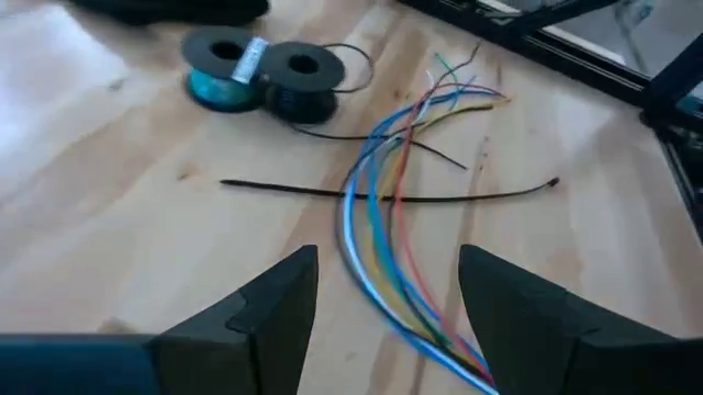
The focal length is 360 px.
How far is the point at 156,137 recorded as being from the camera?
0.25m

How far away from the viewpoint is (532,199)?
316mm

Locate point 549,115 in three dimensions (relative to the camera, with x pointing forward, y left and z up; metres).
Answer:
(0.417, -0.231, 0.101)

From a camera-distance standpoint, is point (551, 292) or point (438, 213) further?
point (438, 213)

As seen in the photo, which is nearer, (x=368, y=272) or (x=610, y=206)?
(x=368, y=272)

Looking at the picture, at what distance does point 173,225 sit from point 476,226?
21.5 centimetres

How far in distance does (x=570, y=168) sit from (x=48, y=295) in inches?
16.70

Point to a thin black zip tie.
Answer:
(486, 196)

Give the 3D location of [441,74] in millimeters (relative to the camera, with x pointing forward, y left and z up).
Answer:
(407, -99, 146)

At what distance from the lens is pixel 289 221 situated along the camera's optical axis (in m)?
0.24

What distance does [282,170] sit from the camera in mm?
261

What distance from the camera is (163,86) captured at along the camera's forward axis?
0.28m

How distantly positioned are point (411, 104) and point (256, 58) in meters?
0.15

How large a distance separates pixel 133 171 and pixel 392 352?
0.647ft

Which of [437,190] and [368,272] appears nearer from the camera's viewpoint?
[368,272]

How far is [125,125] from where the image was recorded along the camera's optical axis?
247mm

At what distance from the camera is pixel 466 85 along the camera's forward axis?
40.6 cm

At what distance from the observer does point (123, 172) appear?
225mm
